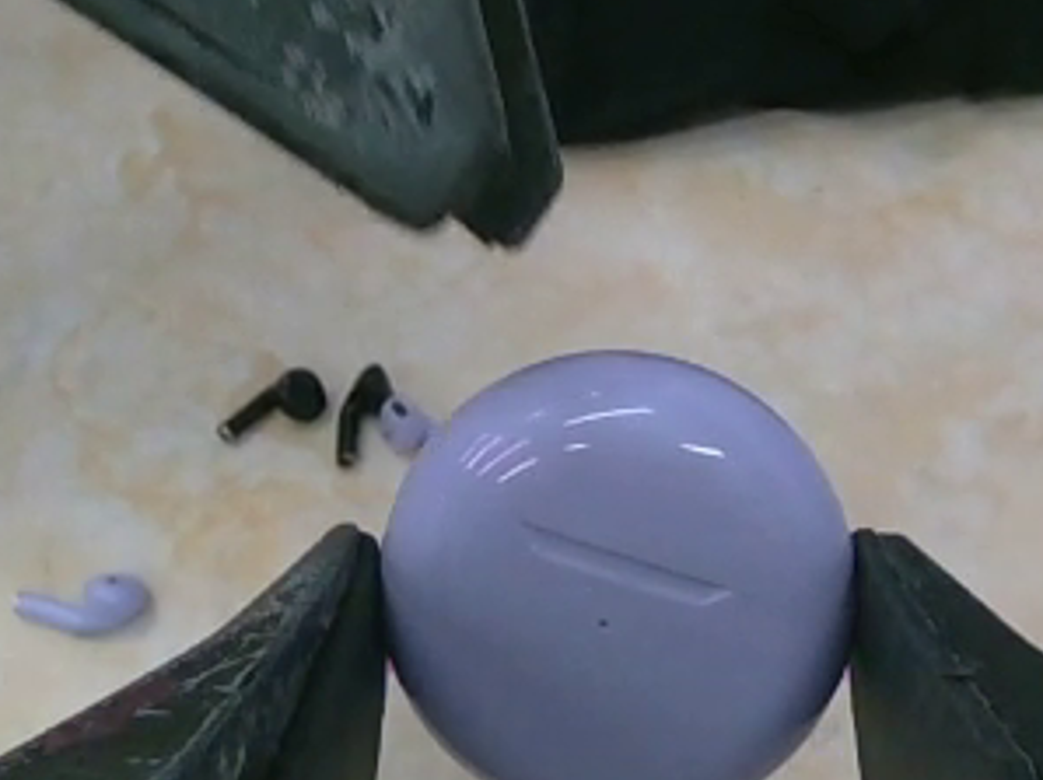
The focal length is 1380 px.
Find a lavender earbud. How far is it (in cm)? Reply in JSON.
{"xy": [110, 599], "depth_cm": 35.9}
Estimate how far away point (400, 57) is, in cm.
11.4
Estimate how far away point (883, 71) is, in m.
0.516
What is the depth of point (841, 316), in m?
0.469
